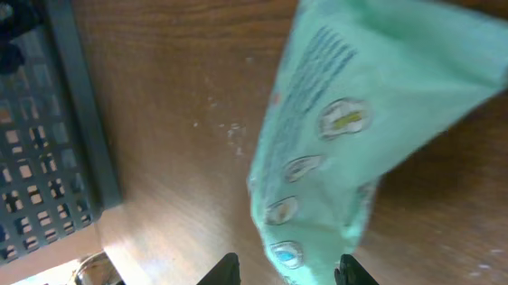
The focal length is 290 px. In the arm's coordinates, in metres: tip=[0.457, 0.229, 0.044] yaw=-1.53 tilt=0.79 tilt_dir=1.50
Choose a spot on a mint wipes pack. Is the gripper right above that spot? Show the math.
Mint wipes pack: at (394, 63)
Going straight down, the gripper lands at: (366, 214)
Offset right in the picture ≈ 0.021 m
Offset up in the picture ≈ 0.064 m
Picture right, in the arm's axes = (cos(yaw), sin(yaw)) = (cos(-1.53), sin(-1.53)) = (0.041, -0.999)
Picture up, in the arm's axes = (-sin(yaw), cos(yaw)) = (0.999, 0.041)
Move = offset right * picture right + offset up * picture up = 0.021 * (0.041, -0.999) + 0.064 * (0.999, 0.041) = (0.065, -0.018) m
New position = tip + move = (0.457, 0.229) + (0.065, -0.018) = (0.522, 0.211) m
Length of the move = sqrt(0.065^2 + (-0.018)^2) = 0.067 m
Lined up (within 0.02 m)? 0.067 >= 0.02, so no
